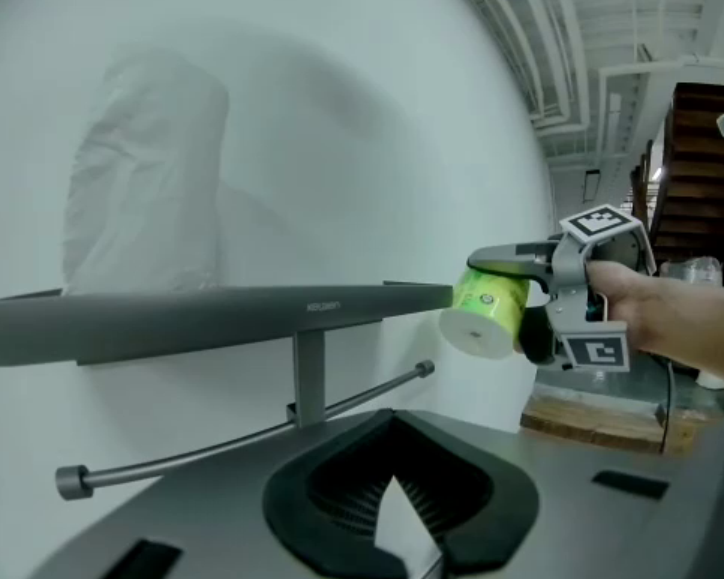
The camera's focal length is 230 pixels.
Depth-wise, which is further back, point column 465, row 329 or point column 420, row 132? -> point column 420, row 132
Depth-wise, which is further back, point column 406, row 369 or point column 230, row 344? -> point column 406, row 369
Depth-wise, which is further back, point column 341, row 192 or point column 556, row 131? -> point column 556, row 131
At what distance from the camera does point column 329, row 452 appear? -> 6.6cm
